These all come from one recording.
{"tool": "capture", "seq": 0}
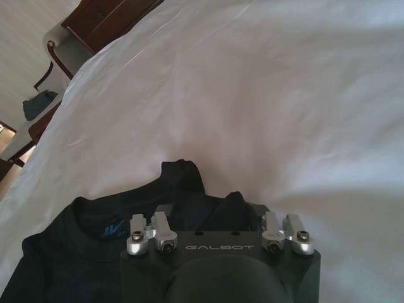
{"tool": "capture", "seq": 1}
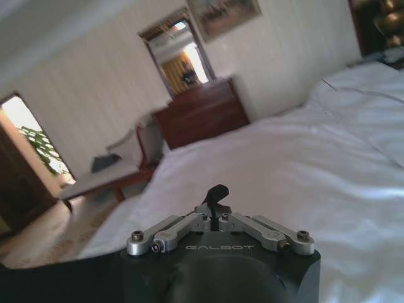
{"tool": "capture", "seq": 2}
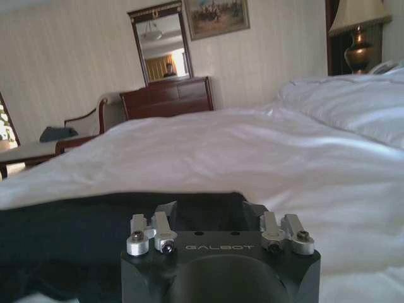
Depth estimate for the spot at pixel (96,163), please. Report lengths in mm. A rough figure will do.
778 millimetres
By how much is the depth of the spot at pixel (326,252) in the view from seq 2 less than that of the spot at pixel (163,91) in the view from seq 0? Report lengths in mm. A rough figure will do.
176 millimetres
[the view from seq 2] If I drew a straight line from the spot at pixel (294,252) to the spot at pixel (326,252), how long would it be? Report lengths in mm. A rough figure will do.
170 millimetres
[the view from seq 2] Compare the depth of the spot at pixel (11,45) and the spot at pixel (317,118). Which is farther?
the spot at pixel (11,45)
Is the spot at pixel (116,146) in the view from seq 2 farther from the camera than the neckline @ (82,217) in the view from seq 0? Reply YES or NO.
YES
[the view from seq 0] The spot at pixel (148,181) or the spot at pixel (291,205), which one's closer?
the spot at pixel (291,205)
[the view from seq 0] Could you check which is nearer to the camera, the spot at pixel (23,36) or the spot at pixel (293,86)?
the spot at pixel (293,86)
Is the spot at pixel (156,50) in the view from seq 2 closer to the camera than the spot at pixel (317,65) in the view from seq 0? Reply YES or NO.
NO
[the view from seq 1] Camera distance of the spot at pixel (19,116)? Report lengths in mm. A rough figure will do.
4348 millimetres
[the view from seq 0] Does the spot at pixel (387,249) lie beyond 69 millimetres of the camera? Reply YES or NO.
YES
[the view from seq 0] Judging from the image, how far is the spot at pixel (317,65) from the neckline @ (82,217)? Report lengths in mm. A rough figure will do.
338 millimetres
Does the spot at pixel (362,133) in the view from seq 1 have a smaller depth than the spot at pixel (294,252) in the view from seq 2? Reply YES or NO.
NO
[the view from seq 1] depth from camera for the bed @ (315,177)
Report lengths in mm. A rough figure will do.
801 millimetres
